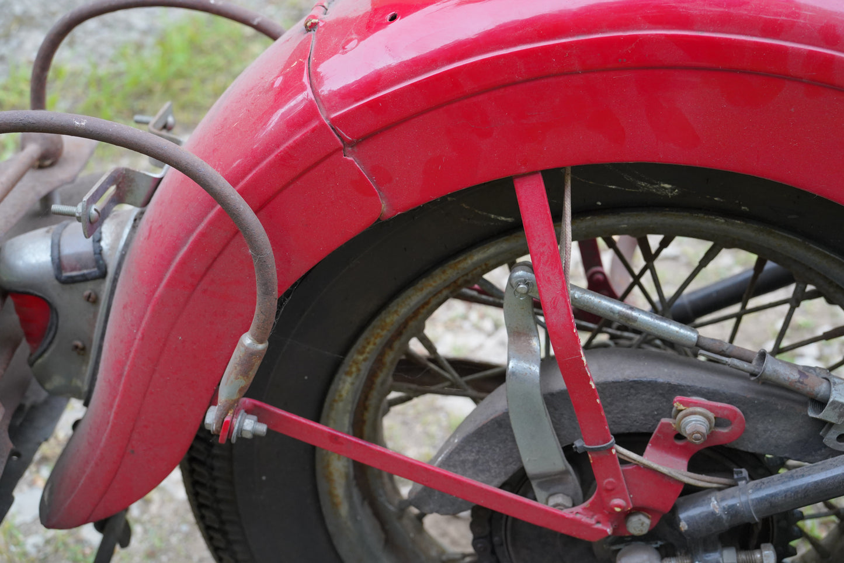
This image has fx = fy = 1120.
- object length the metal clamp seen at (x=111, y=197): 85 millimetres
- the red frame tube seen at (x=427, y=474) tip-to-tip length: 280 millimetres
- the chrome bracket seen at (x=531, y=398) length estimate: 172 millimetres
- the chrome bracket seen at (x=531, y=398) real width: 24 millimetres
